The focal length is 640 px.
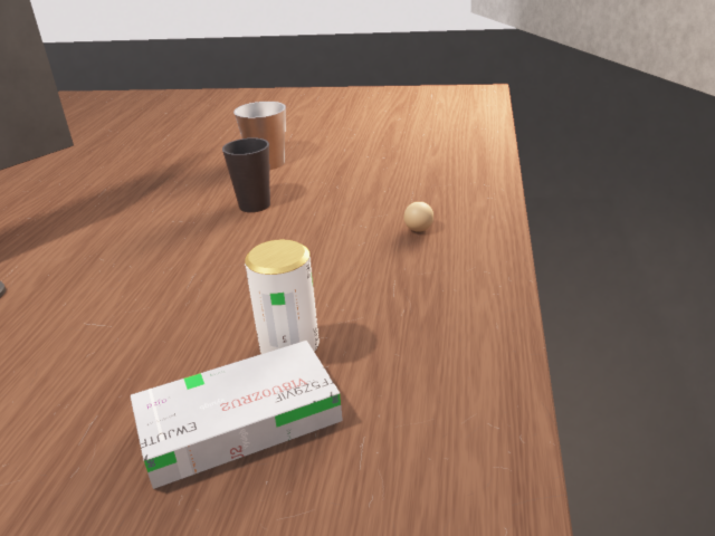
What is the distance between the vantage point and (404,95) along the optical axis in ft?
4.96

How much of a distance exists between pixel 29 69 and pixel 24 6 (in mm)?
79

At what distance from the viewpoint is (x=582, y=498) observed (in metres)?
1.25

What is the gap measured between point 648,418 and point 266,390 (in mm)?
1114

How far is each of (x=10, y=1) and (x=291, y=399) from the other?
63.8 cm

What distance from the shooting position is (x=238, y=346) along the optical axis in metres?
0.73

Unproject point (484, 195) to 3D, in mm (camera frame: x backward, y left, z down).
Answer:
(-1023, -201, -115)

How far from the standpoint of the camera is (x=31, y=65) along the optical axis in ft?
2.81

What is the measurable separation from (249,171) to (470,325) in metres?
0.43

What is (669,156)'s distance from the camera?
8.671 feet

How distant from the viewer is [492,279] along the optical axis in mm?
815

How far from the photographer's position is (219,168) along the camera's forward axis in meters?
1.19

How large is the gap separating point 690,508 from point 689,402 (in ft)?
1.00

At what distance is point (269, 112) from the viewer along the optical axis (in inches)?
46.53

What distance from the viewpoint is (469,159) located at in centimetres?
115.7

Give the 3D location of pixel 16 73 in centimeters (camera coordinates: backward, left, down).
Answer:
(-84.6, 45.2, -25.8)

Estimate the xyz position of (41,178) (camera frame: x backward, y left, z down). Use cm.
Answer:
(-119.8, 59.2, -16.9)
